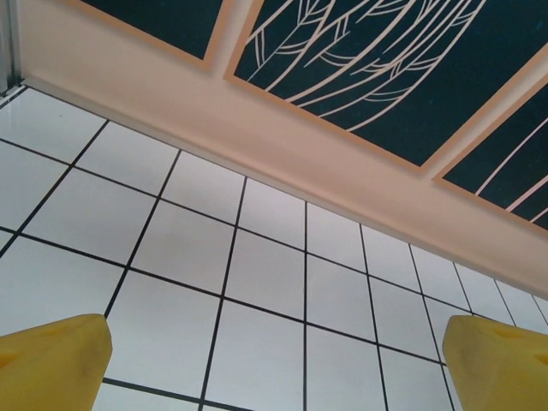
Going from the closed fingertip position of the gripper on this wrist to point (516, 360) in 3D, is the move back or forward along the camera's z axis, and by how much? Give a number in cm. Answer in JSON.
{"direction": "back", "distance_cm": 2.5}

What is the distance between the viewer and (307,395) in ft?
1.078

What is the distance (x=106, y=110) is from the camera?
45.7cm

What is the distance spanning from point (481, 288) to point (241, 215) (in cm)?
44.7

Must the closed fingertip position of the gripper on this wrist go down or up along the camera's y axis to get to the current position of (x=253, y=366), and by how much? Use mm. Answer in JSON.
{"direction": "down", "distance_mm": 119}

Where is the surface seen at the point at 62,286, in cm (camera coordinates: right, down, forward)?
(-18.4, 6.9, 29.4)

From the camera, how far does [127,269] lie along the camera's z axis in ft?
1.083

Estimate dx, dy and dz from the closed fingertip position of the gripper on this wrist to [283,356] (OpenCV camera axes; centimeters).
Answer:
(1.0, 11.8, 25.0)

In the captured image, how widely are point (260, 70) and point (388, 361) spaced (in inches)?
15.34

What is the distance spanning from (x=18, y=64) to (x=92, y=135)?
0.152 m

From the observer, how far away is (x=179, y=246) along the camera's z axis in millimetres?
372

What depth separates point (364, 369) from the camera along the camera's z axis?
0.376 meters

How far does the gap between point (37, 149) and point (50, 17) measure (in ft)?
0.556

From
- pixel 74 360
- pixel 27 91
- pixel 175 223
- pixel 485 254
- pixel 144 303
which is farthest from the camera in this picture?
pixel 485 254

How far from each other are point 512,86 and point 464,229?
0.263 metres

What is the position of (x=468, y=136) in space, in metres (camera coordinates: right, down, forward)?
(0.277, -0.100, 0.474)

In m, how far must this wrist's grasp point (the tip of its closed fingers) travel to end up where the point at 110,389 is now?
0.238

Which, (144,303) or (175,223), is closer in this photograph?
(144,303)

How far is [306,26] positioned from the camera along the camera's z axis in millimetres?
392

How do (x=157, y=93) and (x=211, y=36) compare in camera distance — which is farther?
(x=157, y=93)

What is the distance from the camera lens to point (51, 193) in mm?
345

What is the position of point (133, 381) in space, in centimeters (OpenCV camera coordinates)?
(-11.3, 14.1, 27.3)

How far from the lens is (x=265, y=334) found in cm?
35.1

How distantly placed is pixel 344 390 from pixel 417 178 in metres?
0.334

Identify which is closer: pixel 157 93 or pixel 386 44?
pixel 386 44

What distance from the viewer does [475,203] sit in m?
0.555

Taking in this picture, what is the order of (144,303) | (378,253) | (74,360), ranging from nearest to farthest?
(74,360) < (144,303) < (378,253)
